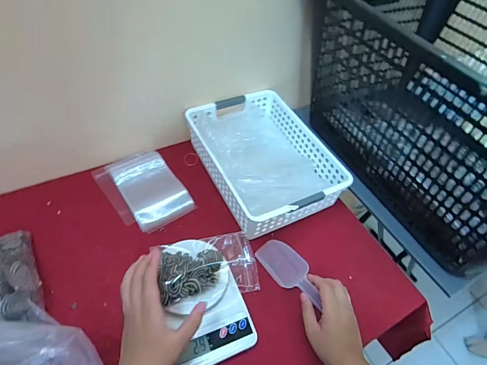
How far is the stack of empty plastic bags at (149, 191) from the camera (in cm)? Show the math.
Edge pixels: (119, 159), (165, 225)
Actual size ≈ 15.1 cm
Size in the image = √((165 − 119)² + (225 − 159)²) = 80 px
Focal length ≈ 320 px
Distance = focal length × actual size / size in the image = 320 × 15.1 / 80 = 60.4 cm
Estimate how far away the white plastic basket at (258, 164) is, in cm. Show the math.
Edge pixels: (235, 97), (304, 218)
Actual size ≈ 27.5 cm
Size in the image = √((304 − 235)² + (218 − 97)²) = 139 px
Distance = focal length × actual size / size in the image = 320 × 27.5 / 139 = 63.3 cm
